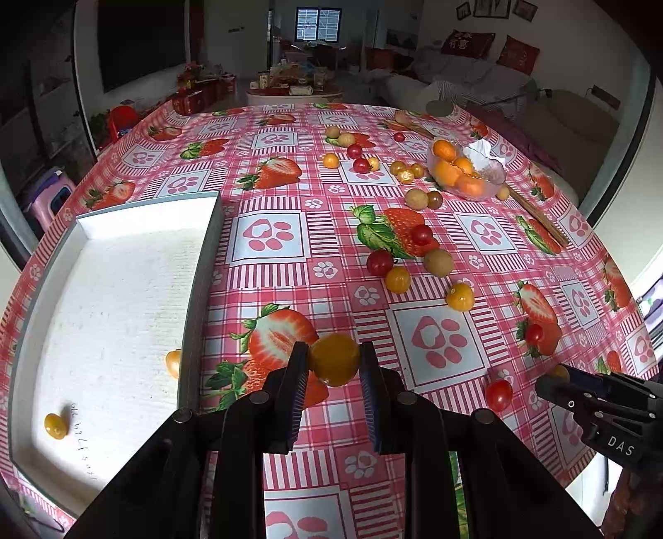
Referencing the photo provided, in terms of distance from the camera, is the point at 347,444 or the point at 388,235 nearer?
the point at 347,444

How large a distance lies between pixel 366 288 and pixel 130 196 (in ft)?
1.139

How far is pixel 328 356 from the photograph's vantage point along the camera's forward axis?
0.107 m

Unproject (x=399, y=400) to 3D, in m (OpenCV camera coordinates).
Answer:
(0.022, 0.039, 0.077)

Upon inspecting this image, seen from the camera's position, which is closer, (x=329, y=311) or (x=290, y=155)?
(x=329, y=311)

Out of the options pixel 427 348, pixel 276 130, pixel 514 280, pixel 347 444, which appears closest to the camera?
pixel 347 444

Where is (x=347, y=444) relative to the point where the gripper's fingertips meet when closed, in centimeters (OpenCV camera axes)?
(0.9, 6.2, 0.2)

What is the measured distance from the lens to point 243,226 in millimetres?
235

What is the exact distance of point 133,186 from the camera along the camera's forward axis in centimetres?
28.0

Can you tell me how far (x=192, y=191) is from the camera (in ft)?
0.888

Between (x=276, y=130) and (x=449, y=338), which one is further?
(x=276, y=130)

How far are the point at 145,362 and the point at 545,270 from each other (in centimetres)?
42.7

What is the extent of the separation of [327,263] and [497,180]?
297 mm

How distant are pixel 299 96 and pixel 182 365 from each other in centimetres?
175.3

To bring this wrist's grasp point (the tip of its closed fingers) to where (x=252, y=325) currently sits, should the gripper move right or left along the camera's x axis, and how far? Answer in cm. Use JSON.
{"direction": "left", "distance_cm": 5.8}

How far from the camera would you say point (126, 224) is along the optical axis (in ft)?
0.688

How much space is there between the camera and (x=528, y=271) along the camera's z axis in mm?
237

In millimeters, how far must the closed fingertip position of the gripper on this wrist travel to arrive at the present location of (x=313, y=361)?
24

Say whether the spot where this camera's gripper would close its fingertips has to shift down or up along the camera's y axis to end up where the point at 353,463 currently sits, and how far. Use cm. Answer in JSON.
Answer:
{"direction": "down", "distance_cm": 7.2}

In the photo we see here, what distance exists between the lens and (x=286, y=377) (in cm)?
9.0

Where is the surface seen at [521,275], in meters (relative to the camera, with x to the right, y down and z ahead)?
(0.210, -0.009, 0.231)

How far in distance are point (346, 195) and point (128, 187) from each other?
1.091 feet

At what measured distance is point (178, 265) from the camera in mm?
196

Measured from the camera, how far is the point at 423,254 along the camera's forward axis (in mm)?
235

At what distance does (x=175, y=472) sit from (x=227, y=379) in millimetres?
112

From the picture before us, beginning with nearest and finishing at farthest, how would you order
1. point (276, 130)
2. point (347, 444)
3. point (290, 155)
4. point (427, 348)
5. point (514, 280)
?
point (347, 444)
point (427, 348)
point (514, 280)
point (290, 155)
point (276, 130)

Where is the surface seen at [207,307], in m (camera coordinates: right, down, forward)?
(-0.096, 0.018, 0.178)
